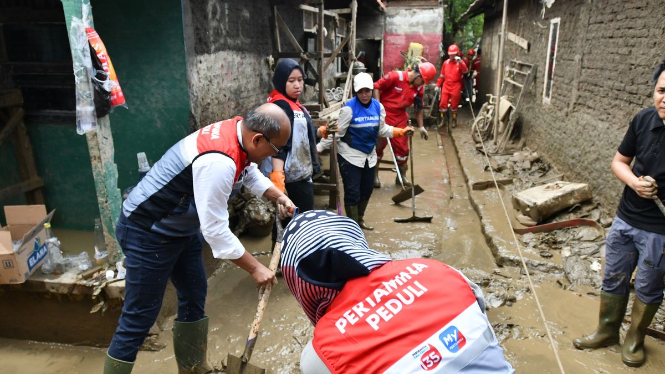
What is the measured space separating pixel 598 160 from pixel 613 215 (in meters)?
0.83

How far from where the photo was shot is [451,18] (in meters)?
20.2

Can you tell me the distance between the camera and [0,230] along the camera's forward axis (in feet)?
10.9

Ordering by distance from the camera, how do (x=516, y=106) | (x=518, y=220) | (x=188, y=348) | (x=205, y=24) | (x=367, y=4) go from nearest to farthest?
1. (x=188, y=348)
2. (x=205, y=24)
3. (x=518, y=220)
4. (x=516, y=106)
5. (x=367, y=4)

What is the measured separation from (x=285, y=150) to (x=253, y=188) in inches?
44.6

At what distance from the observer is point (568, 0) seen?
6.66 m

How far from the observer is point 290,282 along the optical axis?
1.60 m

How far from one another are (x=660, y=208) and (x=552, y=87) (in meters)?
5.23

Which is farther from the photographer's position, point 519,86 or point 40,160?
point 519,86

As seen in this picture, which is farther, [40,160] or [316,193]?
[316,193]

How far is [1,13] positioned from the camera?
3984 millimetres

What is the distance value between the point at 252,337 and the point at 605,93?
5005mm

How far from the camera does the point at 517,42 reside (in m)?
9.81

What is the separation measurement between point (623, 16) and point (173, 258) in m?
5.23

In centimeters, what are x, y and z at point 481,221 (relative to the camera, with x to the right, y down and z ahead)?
(182, 42, 537)

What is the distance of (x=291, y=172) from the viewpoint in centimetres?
401

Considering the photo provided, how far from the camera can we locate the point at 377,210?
20.5ft

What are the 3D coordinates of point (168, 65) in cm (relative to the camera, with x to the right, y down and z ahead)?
(-151, -112, 407)

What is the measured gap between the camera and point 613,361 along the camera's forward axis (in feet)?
9.67

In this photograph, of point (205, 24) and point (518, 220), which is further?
point (518, 220)

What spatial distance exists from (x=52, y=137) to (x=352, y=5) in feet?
21.2

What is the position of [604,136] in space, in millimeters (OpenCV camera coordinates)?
(3171, -594, 5129)

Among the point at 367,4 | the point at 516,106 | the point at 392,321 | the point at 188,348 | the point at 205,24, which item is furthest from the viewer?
the point at 367,4
